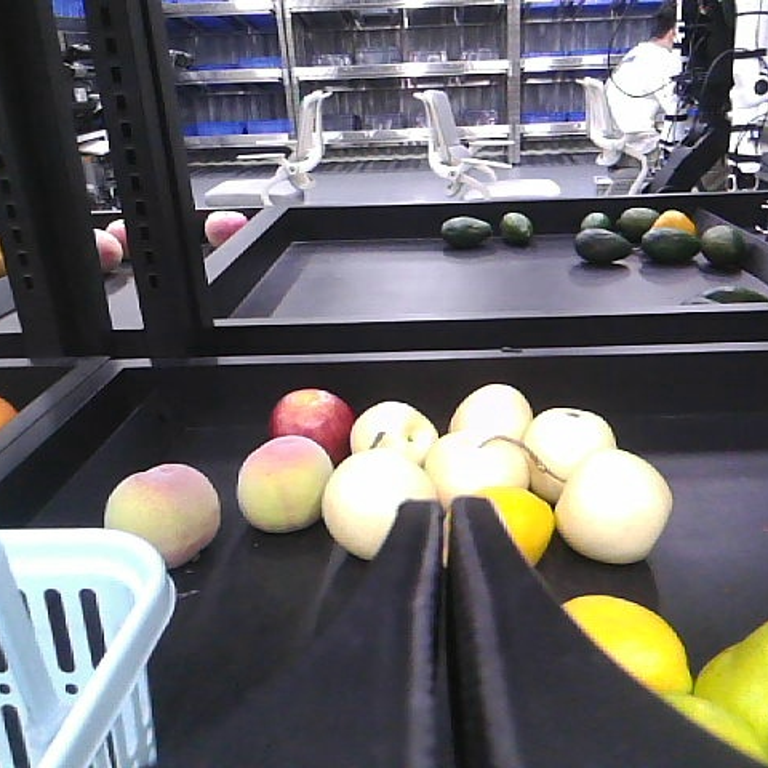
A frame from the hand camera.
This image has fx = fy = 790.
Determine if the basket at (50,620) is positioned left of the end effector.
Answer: Yes.
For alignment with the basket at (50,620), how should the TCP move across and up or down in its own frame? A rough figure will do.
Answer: The gripper should go 7 in to the left and 7 in down.
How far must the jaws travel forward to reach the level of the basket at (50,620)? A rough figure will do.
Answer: 8 in or so.
